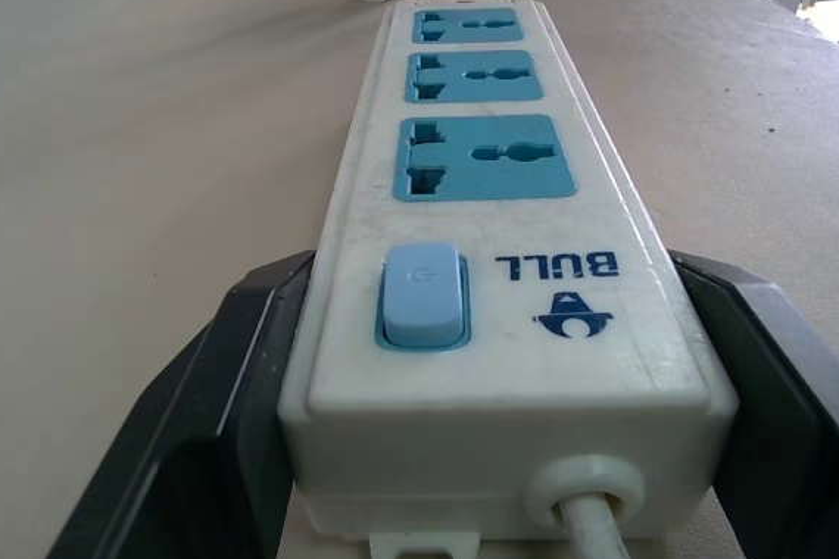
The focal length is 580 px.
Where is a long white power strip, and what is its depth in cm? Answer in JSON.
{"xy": [505, 372], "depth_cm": 7.2}
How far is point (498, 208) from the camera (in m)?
0.100
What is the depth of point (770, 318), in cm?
7.0
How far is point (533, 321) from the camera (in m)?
0.078
